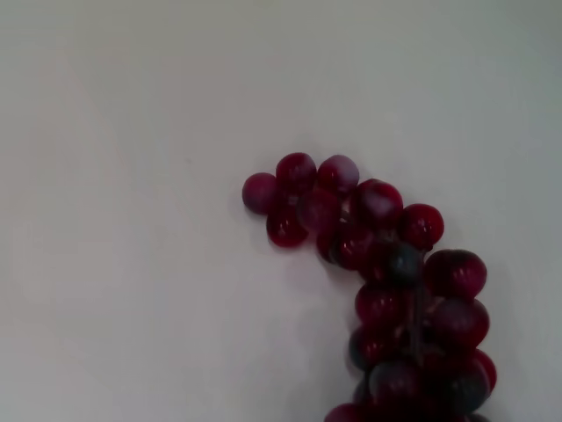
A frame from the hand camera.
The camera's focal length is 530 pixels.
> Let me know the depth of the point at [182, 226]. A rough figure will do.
Approx. 23 cm
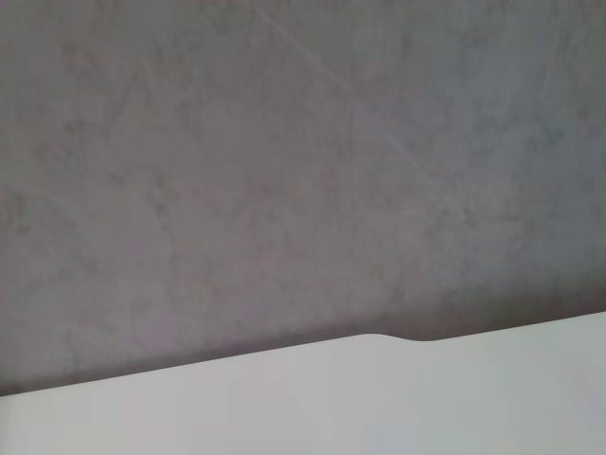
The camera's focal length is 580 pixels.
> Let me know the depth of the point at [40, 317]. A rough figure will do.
Approx. 47 cm
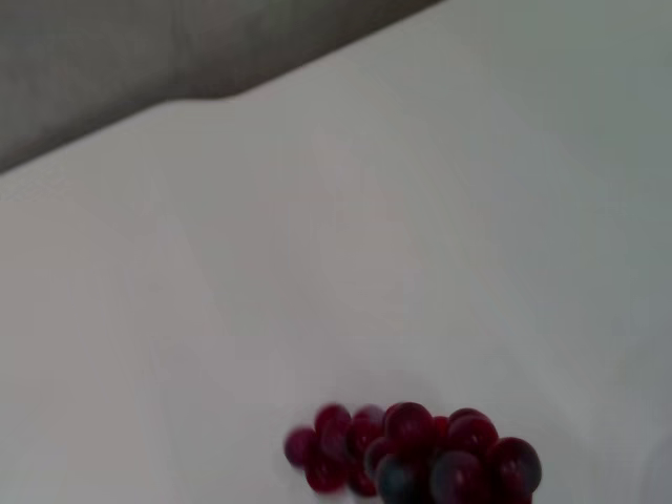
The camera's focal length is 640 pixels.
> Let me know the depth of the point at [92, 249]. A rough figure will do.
Approx. 38 cm
